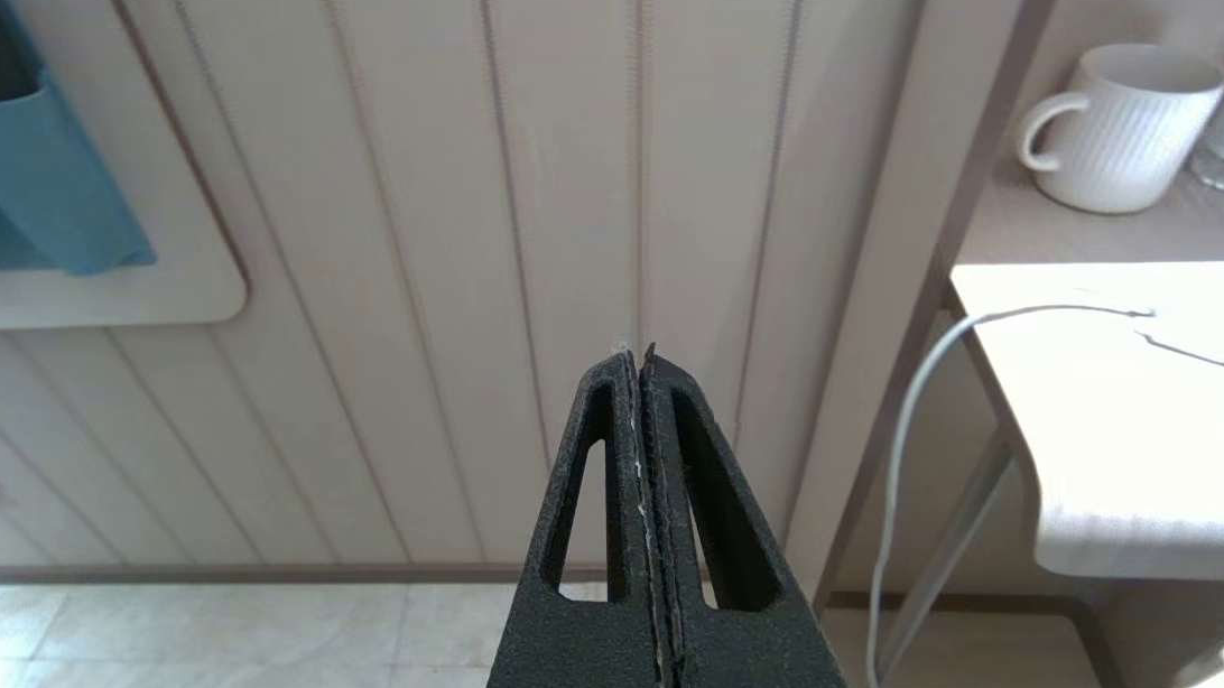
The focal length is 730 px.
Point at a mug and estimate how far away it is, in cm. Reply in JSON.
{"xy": [1140, 96], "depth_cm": 48.2}
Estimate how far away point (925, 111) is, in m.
0.52
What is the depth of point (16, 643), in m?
1.12
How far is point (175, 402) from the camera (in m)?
0.87
